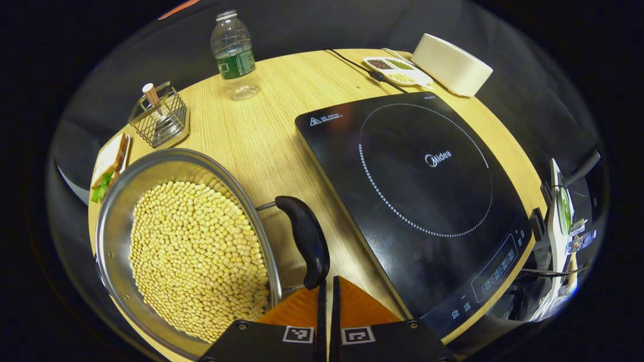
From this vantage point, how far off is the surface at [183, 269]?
about 14.6 cm

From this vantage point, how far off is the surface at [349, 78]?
about 33.6 cm

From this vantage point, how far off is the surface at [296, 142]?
about 23.9 cm

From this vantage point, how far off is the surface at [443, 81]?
about 35.5 cm

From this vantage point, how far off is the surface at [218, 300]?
about 13.5 cm

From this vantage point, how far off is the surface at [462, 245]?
about 13.9 cm

